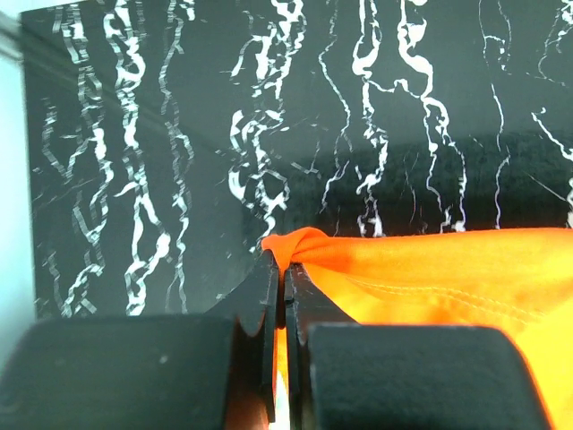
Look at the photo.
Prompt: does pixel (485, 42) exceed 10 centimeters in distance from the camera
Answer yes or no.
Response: yes

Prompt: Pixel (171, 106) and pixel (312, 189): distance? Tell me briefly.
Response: roughly 15.2 centimeters

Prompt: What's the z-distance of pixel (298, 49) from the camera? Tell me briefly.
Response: Close to 30.3 centimeters.

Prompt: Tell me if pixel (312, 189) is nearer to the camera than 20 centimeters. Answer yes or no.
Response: no

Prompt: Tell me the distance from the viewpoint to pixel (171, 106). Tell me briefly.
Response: That's 32.1 centimeters.

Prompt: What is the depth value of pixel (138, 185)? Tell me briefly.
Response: It's roughly 32.5 centimeters from the lens.

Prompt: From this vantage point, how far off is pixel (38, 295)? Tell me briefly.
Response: It's about 34.1 centimeters away.

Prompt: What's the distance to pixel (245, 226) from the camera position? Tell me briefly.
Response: That's 30.9 centimeters.

